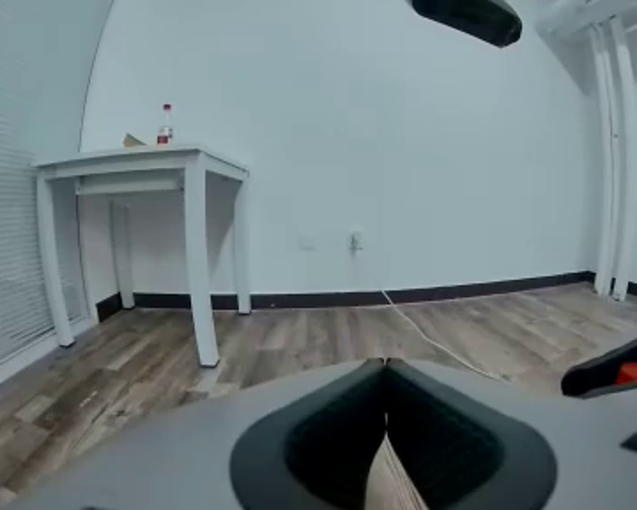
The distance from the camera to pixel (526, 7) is 1084 mm.
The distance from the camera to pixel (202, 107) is 1314 mm.
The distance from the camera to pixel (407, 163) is 1362 mm.
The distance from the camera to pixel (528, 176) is 1351 mm.
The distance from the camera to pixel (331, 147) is 1354 mm.
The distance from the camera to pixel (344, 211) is 1421 mm.
